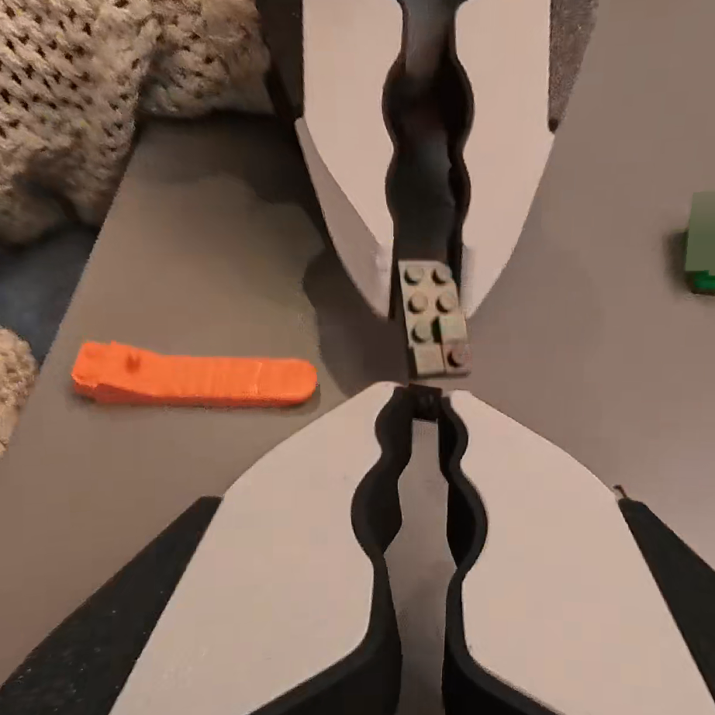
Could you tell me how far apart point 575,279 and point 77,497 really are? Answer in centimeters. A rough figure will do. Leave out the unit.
18

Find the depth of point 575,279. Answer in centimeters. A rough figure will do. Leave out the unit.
22

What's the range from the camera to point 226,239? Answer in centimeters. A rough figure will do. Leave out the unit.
25

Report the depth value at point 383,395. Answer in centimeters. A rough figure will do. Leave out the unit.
12

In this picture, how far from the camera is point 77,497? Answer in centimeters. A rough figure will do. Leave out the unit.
18

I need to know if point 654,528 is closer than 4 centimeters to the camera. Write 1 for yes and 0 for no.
0

